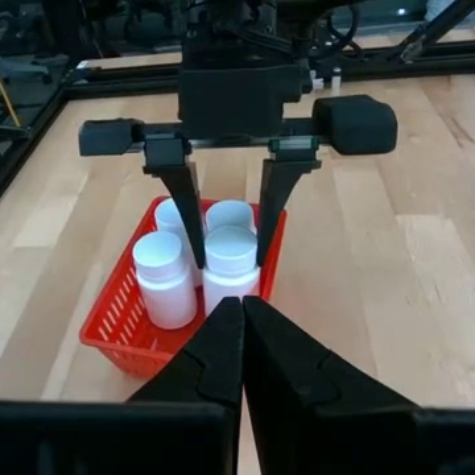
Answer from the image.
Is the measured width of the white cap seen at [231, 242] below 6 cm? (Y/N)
Y

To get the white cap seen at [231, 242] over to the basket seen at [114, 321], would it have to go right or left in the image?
left

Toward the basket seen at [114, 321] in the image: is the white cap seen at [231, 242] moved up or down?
down

